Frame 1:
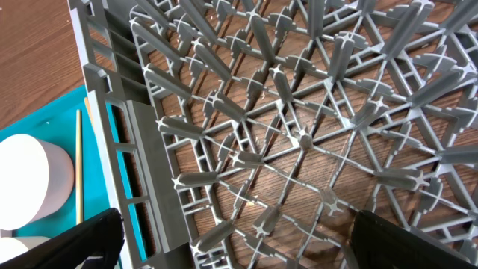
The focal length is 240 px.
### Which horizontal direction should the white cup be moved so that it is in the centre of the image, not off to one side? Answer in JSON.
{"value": "right"}

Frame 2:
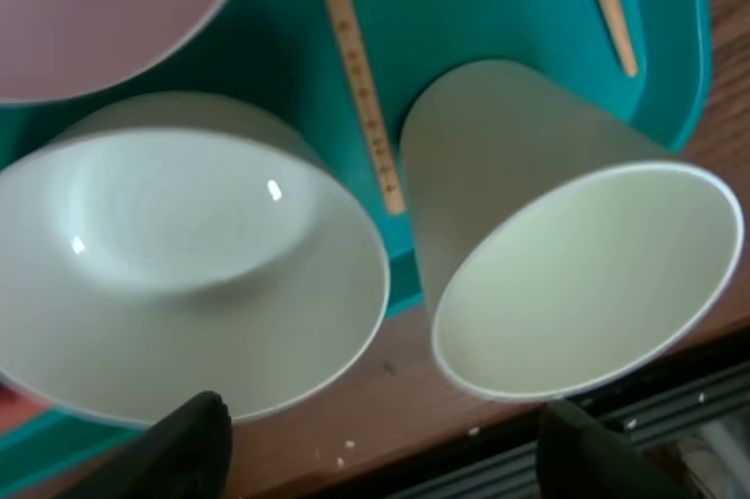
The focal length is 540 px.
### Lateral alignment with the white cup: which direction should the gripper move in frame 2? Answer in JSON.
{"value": "right"}

